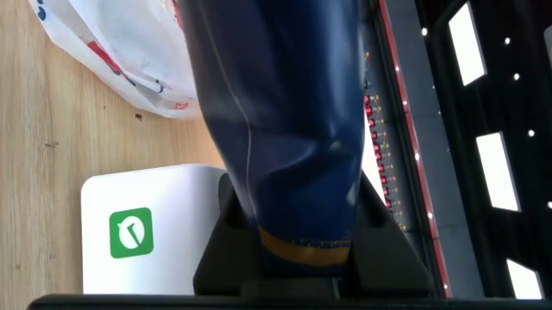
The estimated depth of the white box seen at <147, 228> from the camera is 4.3 inches.
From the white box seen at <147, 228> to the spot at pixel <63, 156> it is 1.9 inches.
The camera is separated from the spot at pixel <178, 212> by 4.3 inches.
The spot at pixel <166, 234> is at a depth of 4.3 inches.
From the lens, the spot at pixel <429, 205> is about 91.3 inches away.
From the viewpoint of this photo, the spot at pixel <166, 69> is 6.3 inches away.
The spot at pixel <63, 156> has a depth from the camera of 4.5 inches.
